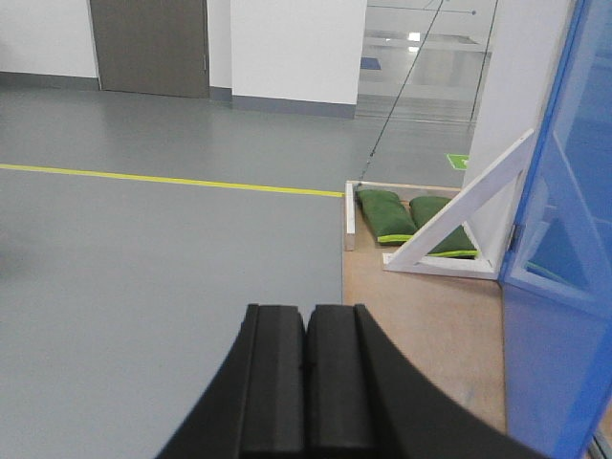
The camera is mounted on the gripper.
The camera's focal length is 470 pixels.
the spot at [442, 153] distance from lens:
10 feet
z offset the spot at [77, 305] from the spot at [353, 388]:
5 feet
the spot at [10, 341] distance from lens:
4 feet
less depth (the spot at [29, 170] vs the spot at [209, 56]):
the spot at [29, 170]
